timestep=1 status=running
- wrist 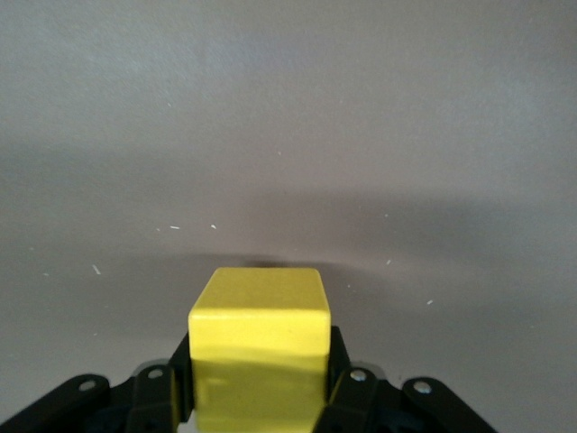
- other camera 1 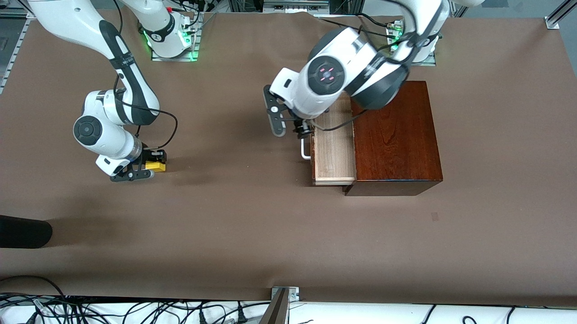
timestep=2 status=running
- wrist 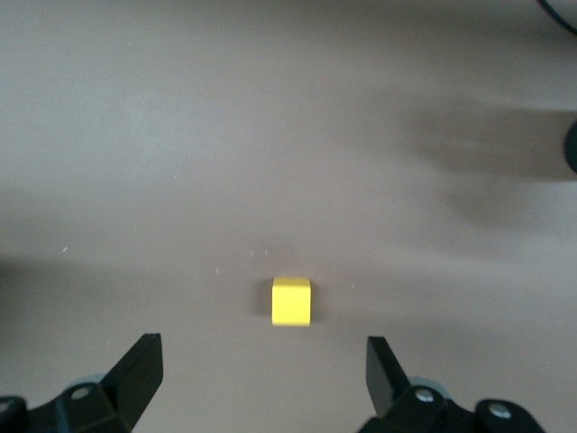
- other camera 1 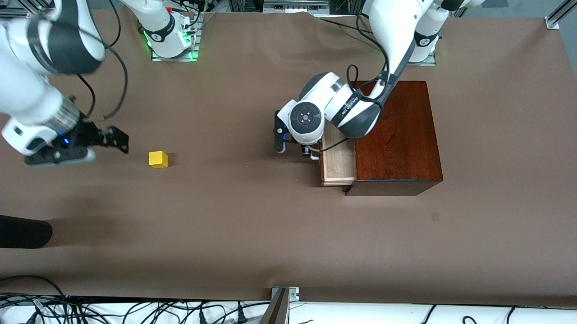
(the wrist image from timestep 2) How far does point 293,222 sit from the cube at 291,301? 10.8 cm
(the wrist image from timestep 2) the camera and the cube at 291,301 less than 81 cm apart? Yes
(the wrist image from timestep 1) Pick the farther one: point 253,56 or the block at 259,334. Point 253,56
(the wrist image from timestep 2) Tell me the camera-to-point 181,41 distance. 47.9 cm
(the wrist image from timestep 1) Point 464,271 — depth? 19.7 cm
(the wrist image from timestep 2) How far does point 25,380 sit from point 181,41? 54.2 cm
